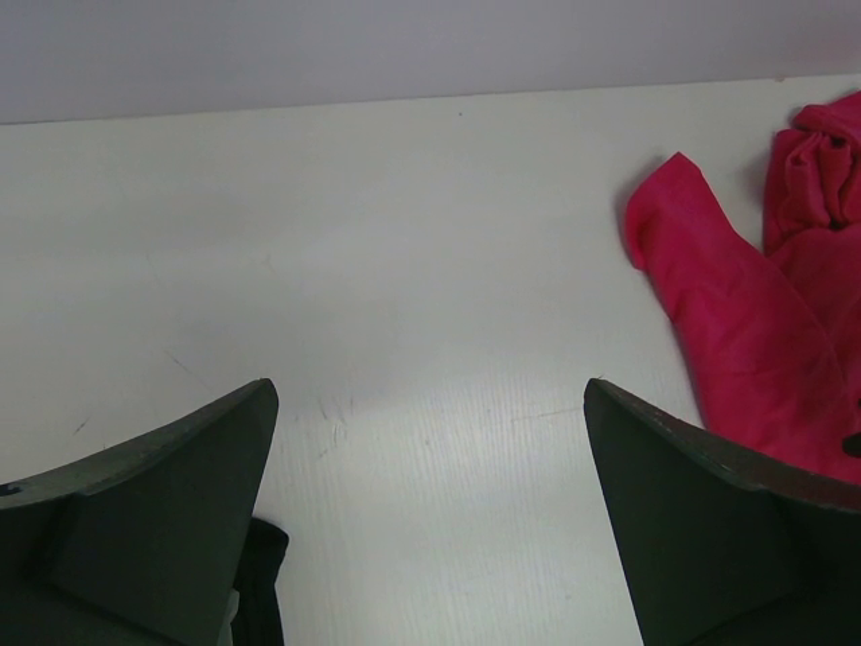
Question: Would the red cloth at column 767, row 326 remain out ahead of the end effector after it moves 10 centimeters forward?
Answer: yes

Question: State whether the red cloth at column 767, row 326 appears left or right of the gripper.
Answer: right

